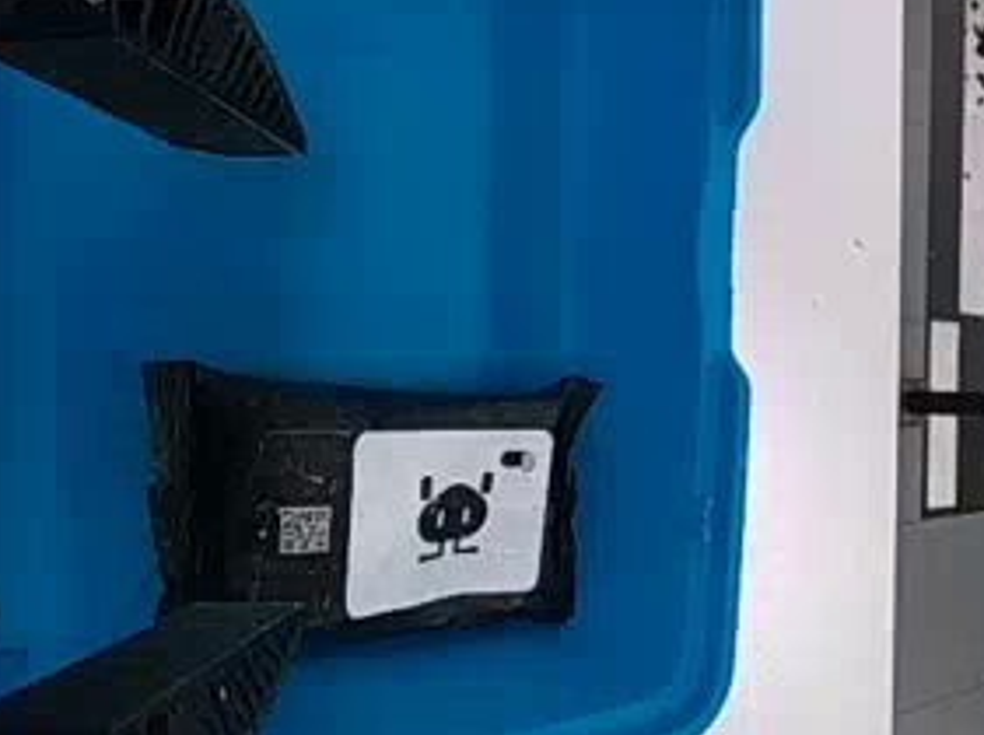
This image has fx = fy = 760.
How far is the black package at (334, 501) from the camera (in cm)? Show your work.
Physical size ≈ 13.2 cm
Edge pixels: (153, 494), (573, 512)
Apparent size = √((573 − 153)² + (512 − 494)²) = 420 px
Distance from the camera = focal length × physical size ÷ apparent size = 760 × 13.2 ÷ 420 = 23.9 cm
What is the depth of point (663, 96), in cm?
26.2
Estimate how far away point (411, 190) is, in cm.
26.6
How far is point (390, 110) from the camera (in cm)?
26.2
